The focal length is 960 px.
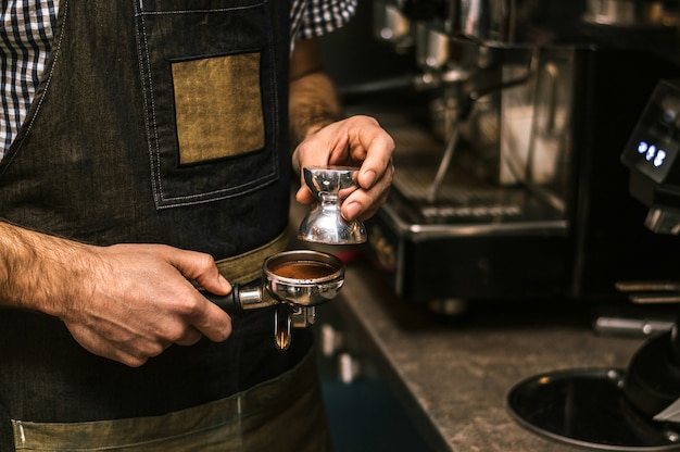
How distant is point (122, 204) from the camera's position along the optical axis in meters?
1.06

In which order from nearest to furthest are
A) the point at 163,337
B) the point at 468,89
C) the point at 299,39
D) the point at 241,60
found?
the point at 163,337
the point at 241,60
the point at 299,39
the point at 468,89

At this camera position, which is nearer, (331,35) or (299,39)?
(299,39)

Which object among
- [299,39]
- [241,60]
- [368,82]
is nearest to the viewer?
[241,60]

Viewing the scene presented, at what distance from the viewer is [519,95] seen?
1.66m

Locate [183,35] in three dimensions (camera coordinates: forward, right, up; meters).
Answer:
(1.07, -0.17, 0.21)

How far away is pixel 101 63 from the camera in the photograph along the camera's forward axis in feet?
3.37

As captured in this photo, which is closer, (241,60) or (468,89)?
(241,60)

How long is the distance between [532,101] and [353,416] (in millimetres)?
776

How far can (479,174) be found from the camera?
1799 millimetres

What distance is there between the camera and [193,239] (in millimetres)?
1105

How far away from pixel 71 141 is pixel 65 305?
19 cm

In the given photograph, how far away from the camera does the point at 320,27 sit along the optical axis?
1.36 meters

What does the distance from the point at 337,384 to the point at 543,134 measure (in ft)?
2.56

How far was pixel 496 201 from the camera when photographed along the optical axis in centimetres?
163

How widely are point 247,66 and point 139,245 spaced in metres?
0.28

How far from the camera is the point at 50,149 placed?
102cm

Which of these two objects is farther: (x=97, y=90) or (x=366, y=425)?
(x=366, y=425)

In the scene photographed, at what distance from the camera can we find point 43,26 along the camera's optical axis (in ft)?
3.25

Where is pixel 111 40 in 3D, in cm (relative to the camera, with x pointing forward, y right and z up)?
(103, -24, 20)

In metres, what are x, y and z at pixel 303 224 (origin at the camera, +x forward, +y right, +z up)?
(1.01, -0.04, 0.00)

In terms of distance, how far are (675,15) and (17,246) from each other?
1030 mm

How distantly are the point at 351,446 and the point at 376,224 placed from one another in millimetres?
547
